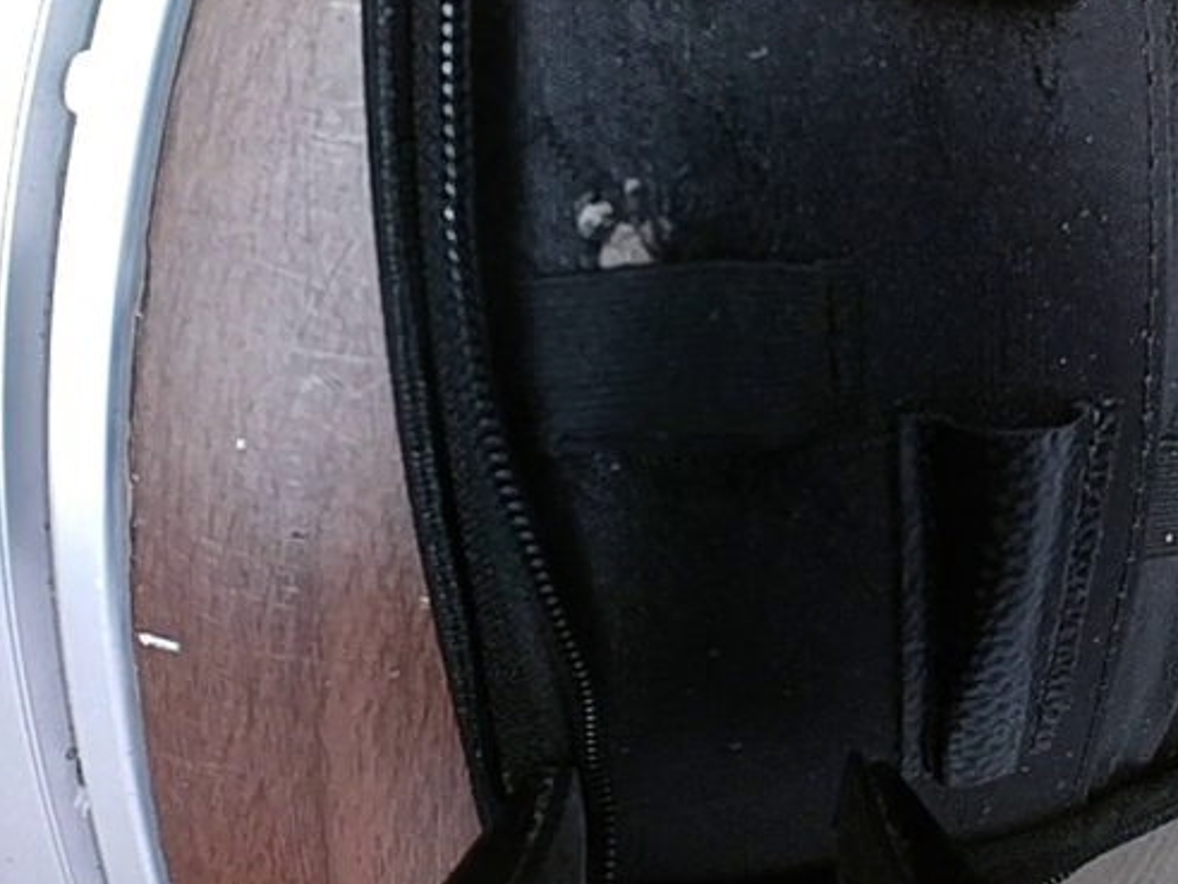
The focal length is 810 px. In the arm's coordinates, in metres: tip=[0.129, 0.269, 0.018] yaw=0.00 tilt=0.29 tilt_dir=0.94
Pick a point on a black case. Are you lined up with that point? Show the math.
Black case: at (913, 204)
Where the gripper would land: (702, 769)
Gap right in the image ≈ 0.024 m
Gap up in the image ≈ 0.072 m
Image right, in the arm's axes = (cos(yaw), sin(yaw)) = (cos(0.00), sin(0.00)) = (1.000, 0.000)
Image up, in the arm's axes = (-sin(yaw), cos(yaw)) = (0.000, 1.000)
Move = gap right × image right + gap up × image up = 0.024 × (1.000, 0.000) + 0.072 × (0.000, 1.000) = (0.024, 0.072) m
Goal = tip + move = (0.129, 0.269) + (0.024, 0.072) = (0.153, 0.341) m
Length of the move = √(0.024² + 0.072²) = 0.076 m
Lined up (within 0.02 m)? 0.076 ≥ 0.02, so no
